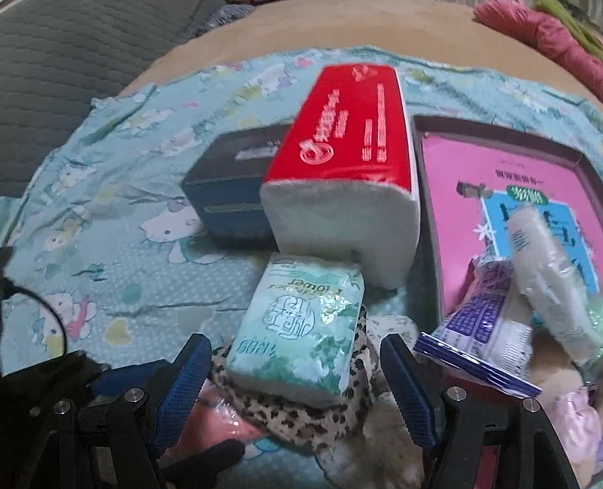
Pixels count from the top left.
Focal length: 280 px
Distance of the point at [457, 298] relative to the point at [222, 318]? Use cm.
Close to 16 centimeters.

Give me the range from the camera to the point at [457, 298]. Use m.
Close to 0.15 meters.

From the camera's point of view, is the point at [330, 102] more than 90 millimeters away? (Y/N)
Y

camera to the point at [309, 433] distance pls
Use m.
It's roughly 0.11 meters from the lens.

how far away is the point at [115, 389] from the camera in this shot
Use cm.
Roughly 12 centimeters from the viewpoint.

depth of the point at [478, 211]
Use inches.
Somewhere near 7 inches.

